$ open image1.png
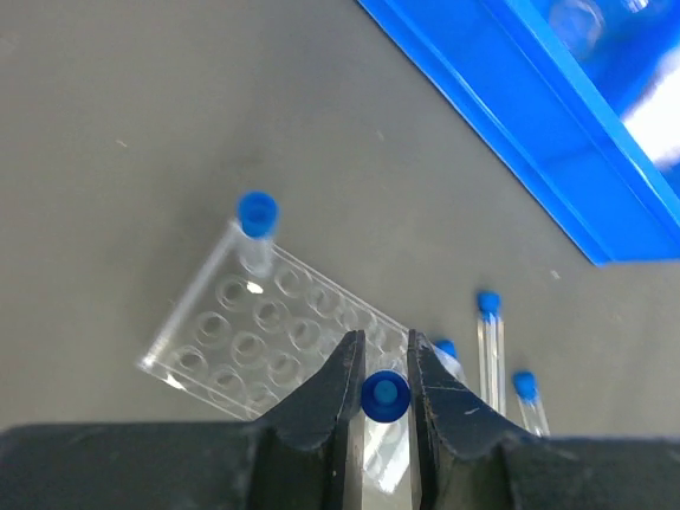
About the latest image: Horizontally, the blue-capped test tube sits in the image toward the right.
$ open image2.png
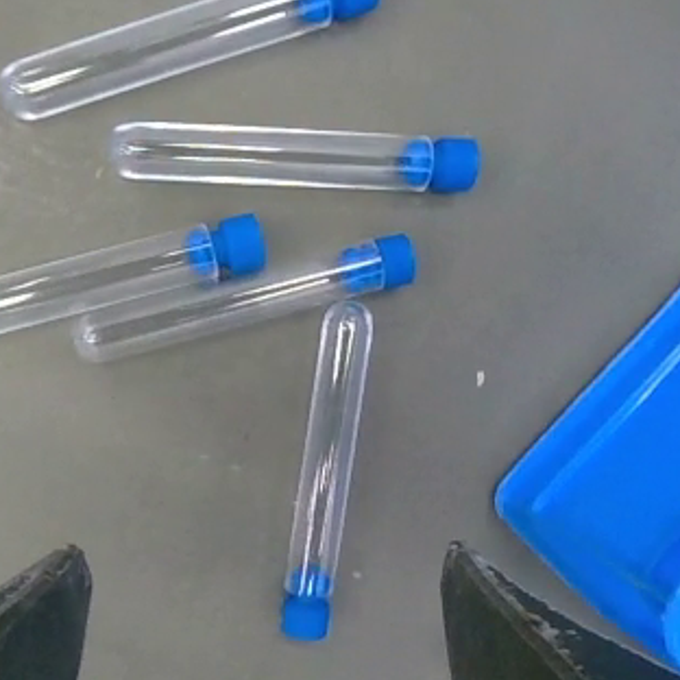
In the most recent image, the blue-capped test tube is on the left.
